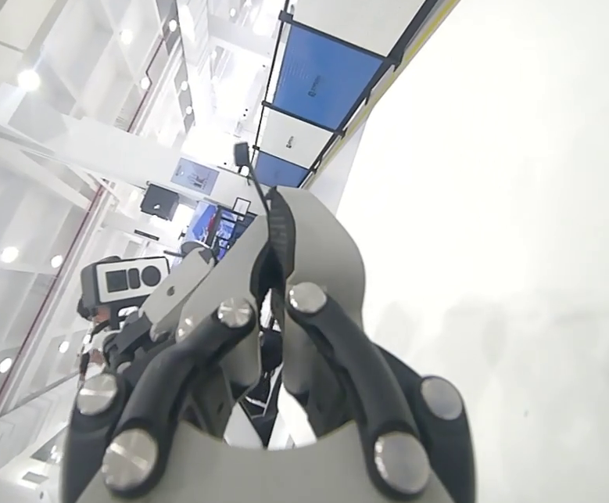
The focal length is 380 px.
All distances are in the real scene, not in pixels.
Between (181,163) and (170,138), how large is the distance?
2.099 meters

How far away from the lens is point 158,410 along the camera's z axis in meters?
0.068

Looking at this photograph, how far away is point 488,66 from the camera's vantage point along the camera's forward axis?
1.011 feet

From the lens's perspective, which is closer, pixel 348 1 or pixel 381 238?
pixel 381 238

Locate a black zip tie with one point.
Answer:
(255, 180)

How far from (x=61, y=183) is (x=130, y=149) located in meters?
2.090

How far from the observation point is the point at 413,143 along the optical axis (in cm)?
41.2

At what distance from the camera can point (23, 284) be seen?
6.357m

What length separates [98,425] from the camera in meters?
0.069

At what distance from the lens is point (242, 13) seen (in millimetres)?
6593

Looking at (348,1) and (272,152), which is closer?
(348,1)

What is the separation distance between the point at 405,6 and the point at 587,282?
8.903ft

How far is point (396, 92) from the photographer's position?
55.9 centimetres

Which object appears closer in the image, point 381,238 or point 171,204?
point 381,238

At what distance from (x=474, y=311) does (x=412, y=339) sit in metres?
0.067

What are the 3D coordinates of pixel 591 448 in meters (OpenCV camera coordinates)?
(0.109, 0.074, 0.150)

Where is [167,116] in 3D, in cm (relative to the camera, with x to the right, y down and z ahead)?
(-278.4, -281.6, 682.9)

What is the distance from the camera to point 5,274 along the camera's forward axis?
588.4 cm
